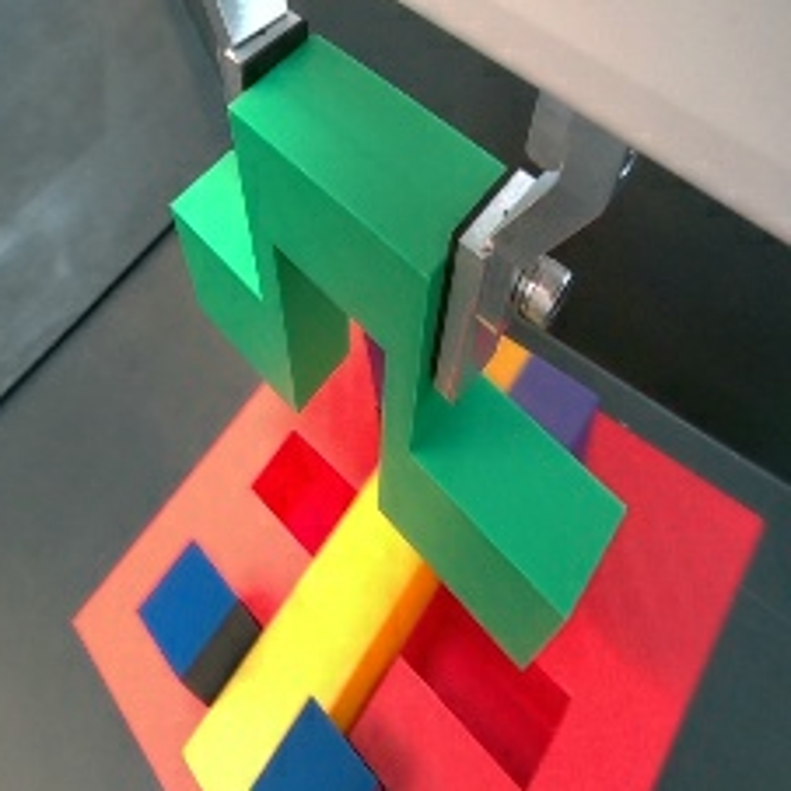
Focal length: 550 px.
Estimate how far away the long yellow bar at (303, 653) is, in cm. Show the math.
Actual size ~ 4.8 cm
Opposite edges: (266, 628), (367, 698)
Apparent size = sqrt((367 - 266)**2 + (698 - 628)**2) = 123 px
Distance = focal length * actual size / apparent size = 550 * 4.8 / 123 = 21.5 cm
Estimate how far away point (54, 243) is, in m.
0.457
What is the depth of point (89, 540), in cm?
36.1
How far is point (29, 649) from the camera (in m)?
0.334
